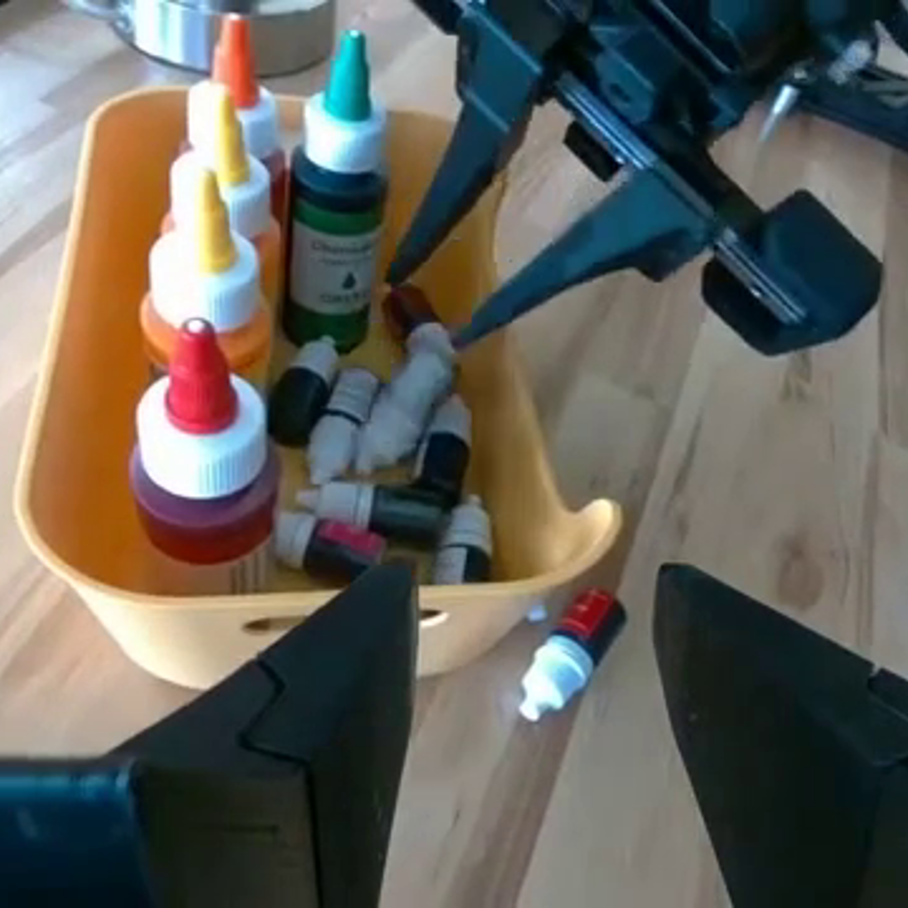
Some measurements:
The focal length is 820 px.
the tiny vial near column 412, row 314 lateral offset from the gripper axis ... left: 0.04m
range to the white cap near column 563, row 649 from gripper tips ... 0.15m
gripper approach offset of the tiny vial near column 412, row 314 ... 0.23m
